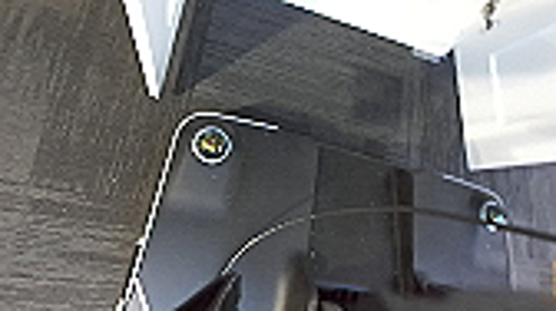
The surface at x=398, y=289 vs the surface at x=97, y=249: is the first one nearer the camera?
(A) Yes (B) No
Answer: A
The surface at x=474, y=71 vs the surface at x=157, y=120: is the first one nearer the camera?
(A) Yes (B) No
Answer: B
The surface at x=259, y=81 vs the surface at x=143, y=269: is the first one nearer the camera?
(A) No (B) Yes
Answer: A
